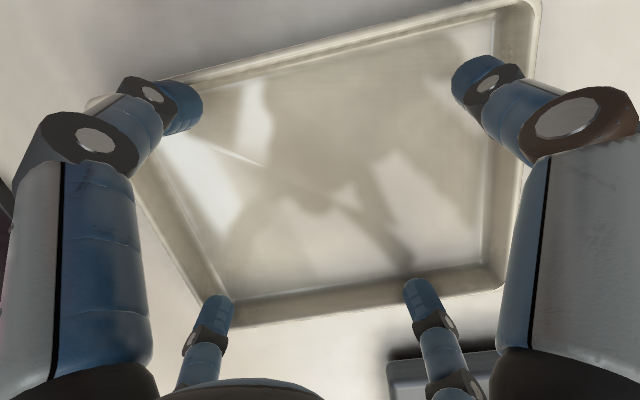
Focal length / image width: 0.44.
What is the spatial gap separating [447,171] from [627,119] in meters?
0.129

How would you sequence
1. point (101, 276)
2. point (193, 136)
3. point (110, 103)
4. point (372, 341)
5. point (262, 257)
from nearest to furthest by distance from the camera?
1. point (101, 276)
2. point (110, 103)
3. point (193, 136)
4. point (262, 257)
5. point (372, 341)

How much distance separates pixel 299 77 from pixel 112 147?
4.31 inches

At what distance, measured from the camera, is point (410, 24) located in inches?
5.08

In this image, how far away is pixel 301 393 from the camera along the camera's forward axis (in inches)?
1.38

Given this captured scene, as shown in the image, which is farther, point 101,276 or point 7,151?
point 7,151

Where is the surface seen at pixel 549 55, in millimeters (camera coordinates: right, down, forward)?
(125, -79, 162)

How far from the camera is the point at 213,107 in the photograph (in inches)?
6.73

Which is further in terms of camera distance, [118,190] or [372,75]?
[372,75]

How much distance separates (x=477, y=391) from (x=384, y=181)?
12.1 cm

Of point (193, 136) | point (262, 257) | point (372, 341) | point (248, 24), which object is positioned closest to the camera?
point (248, 24)

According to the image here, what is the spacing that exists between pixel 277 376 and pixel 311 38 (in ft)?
1.026

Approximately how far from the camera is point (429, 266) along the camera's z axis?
0.750ft

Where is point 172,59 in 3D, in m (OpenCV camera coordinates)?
(-0.081, -0.077, 0.163)

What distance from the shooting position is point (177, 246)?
0.197 metres

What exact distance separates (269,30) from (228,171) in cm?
8.5

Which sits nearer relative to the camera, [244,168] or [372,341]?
[244,168]

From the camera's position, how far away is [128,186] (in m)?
0.076

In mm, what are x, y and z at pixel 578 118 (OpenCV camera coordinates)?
(59, -19, 68)

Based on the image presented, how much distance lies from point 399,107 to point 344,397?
31.6 cm

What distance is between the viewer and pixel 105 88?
171 mm

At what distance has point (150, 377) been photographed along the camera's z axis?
53mm

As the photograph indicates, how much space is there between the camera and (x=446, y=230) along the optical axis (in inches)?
8.36
